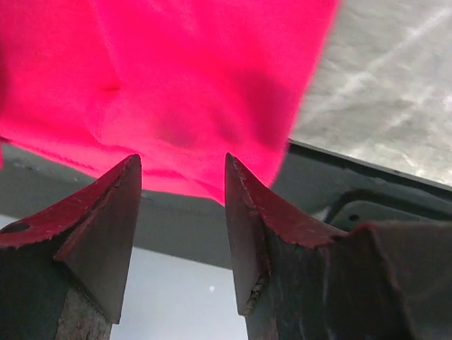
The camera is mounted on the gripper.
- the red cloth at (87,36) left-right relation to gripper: Left.
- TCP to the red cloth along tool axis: 5.3 cm.
